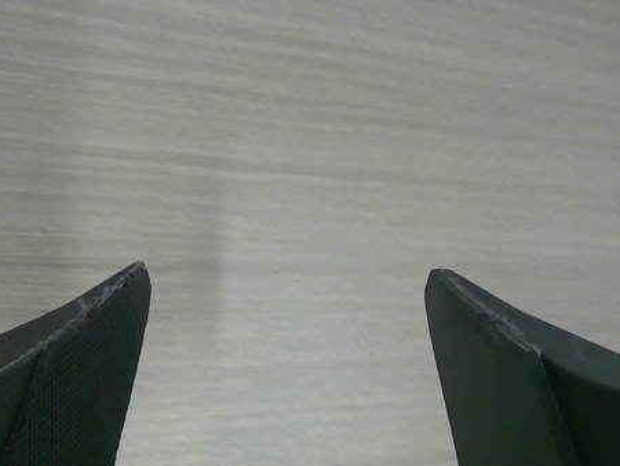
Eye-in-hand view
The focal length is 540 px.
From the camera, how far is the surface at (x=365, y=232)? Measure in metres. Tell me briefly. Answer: 0.371m, roughly.
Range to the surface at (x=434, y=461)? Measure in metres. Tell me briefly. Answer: Around 0.380m.
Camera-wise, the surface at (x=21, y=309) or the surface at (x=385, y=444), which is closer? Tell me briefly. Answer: That's the surface at (x=21, y=309).
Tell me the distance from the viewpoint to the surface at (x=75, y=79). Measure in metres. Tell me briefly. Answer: Close to 0.311m.
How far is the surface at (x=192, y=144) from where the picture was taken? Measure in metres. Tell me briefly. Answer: That's 0.333m.
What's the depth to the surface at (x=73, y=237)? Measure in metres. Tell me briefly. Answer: It's about 0.306m away.
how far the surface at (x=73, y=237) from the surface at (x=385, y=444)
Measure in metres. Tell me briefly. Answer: My estimate is 0.239m.
